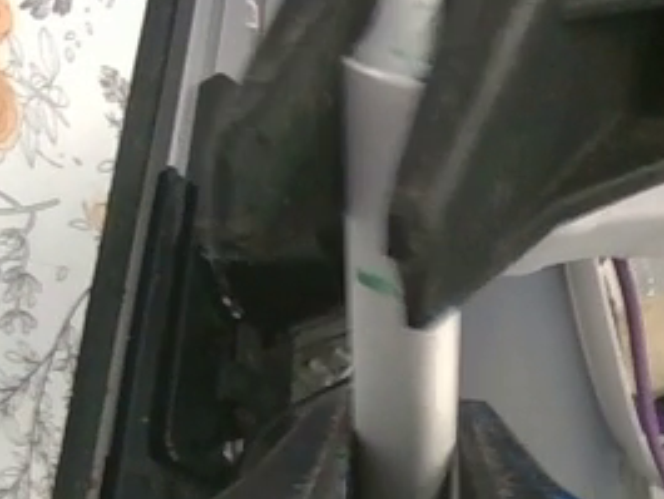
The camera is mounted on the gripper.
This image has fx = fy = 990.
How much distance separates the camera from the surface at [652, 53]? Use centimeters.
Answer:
13.6
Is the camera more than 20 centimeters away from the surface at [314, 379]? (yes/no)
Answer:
Yes.
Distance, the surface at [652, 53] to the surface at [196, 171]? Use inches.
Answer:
12.6
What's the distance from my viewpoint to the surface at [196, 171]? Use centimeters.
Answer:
43.8
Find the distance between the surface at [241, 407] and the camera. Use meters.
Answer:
0.404
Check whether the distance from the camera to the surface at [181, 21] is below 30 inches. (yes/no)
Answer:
Yes.
